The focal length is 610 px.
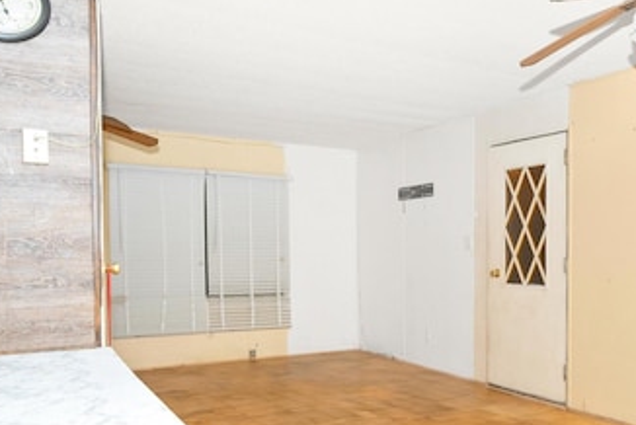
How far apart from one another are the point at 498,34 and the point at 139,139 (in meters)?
3.07

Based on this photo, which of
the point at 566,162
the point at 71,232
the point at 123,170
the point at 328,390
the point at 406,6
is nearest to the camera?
the point at 71,232

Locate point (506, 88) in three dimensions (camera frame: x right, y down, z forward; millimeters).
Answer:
(1412, -926, 4370)

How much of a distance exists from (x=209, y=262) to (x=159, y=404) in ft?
17.1

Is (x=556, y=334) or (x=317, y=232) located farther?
(x=317, y=232)

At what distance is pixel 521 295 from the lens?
4697 mm

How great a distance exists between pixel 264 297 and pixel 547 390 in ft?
10.7

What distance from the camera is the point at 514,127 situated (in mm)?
4811

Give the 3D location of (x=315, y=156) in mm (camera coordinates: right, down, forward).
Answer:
(0, -639, 7035)

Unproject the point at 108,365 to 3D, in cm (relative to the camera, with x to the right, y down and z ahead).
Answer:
(-56, 42, 179)

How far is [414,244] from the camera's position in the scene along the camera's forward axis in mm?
6161

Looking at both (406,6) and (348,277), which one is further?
(348,277)

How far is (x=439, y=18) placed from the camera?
3.05 m

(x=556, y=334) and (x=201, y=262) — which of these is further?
(x=201, y=262)

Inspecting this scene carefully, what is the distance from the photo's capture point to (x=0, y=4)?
6.67 ft

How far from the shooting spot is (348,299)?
715 cm

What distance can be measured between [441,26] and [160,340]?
441 cm

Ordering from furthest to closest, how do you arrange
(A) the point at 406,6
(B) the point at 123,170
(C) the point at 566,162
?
(B) the point at 123,170, (C) the point at 566,162, (A) the point at 406,6

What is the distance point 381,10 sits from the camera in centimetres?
299

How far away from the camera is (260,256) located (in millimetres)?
6705

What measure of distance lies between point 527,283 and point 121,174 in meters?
3.93

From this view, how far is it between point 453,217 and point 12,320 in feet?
13.7

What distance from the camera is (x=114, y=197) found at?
6.14m
